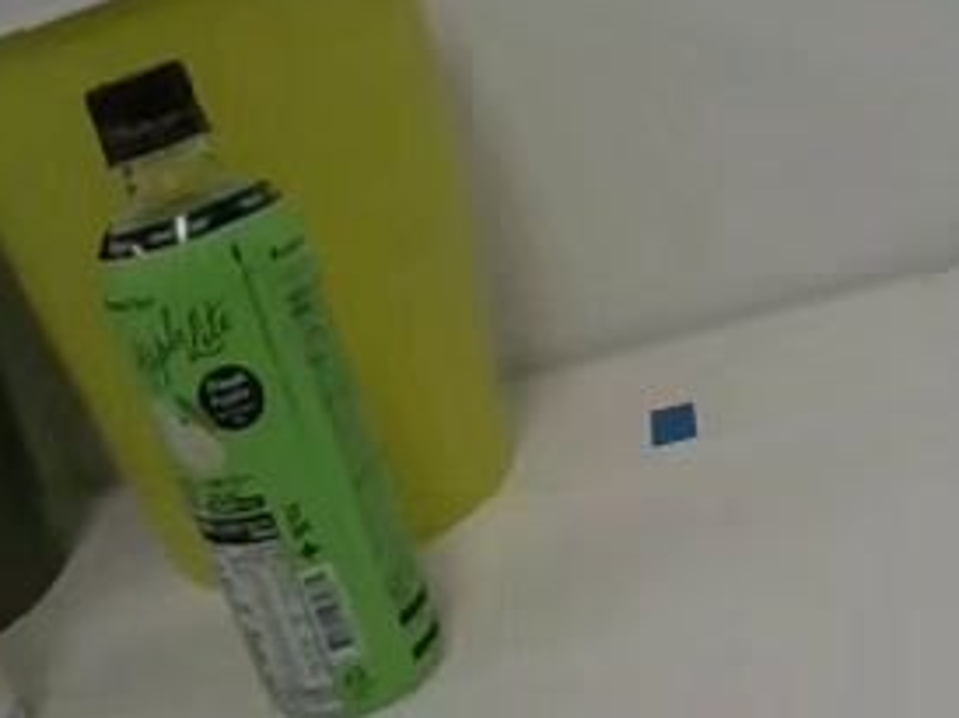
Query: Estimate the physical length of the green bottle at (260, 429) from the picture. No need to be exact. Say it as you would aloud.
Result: Twenty centimetres
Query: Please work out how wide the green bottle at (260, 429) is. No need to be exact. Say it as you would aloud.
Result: Six centimetres
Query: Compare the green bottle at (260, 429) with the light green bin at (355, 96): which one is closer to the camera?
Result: The green bottle
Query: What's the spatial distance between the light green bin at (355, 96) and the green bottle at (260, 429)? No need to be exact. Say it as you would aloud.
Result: Fifteen centimetres
